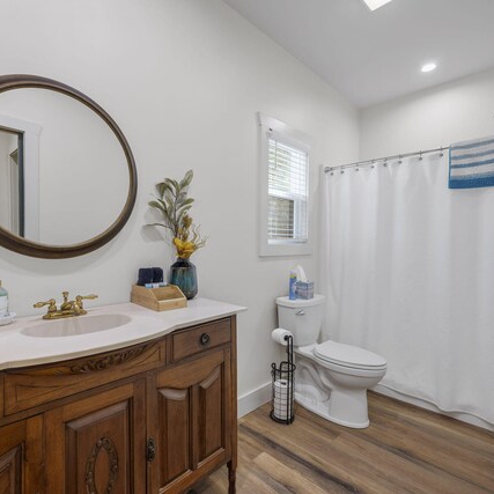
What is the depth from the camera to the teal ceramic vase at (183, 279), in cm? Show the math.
Edge pixels: (187, 258), (187, 299)
Physical size across the view ≈ 21.1 cm
Size in pixels = 299 - 258 = 41 px
Focal length ≈ 300 px
Distance = focal length × physical size / size in pixels = 300 × 21.1 / 41 = 154.4 cm
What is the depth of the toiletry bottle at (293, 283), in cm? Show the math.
Edge pixels: (293, 271), (292, 299)
Physical size across the view ≈ 21.4 cm
Size in pixels = √((293 - 292)² + (299 - 271)²) = 28 px
Distance = focal length × physical size / size in pixels = 300 × 21.4 / 28 = 229.3 cm
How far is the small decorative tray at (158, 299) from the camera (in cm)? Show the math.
Edge pixels: (130, 300), (187, 299)
Physical size across the view ≈ 26.2 cm
Size in pixels = √((187 - 130)² + (300 - 299)²) = 57 px
Distance = focal length × physical size / size in pixels = 300 × 26.2 / 57 = 137.9 cm
